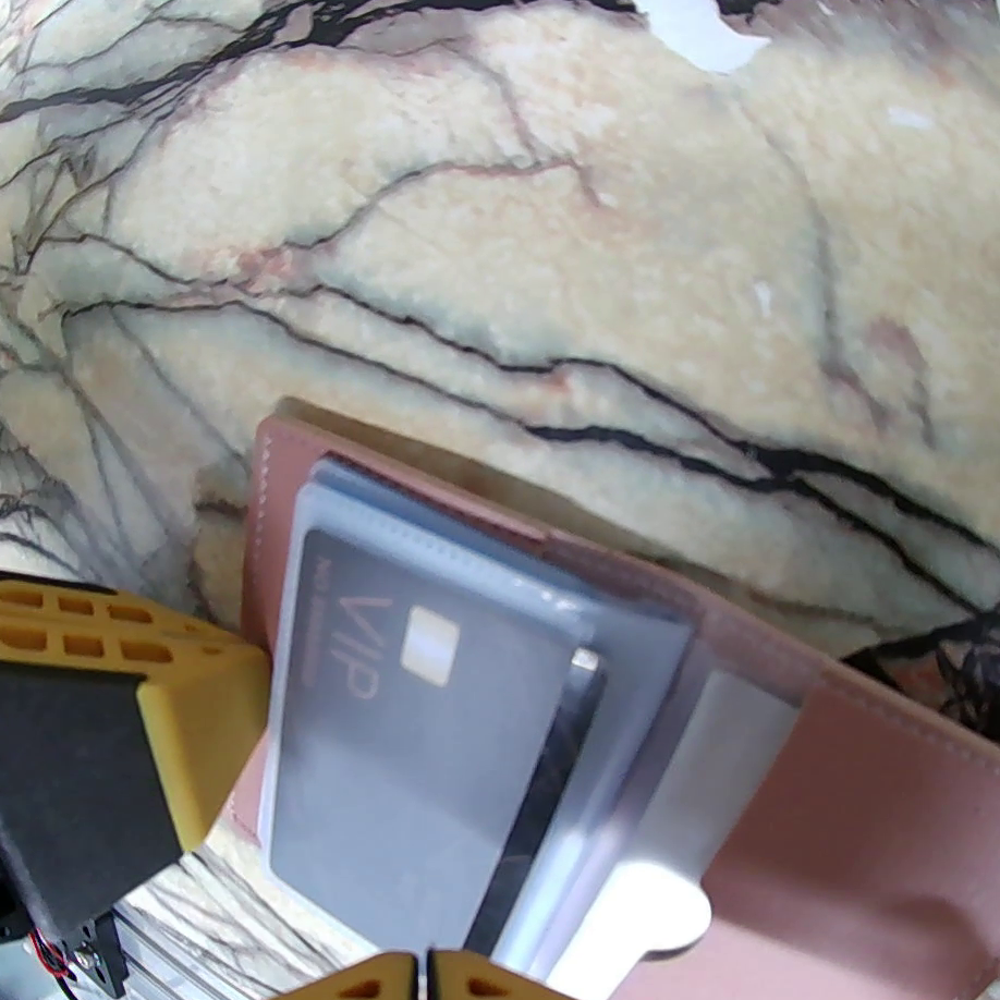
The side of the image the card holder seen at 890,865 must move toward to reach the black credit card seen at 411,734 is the left.
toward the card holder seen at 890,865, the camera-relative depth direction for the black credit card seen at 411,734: closer
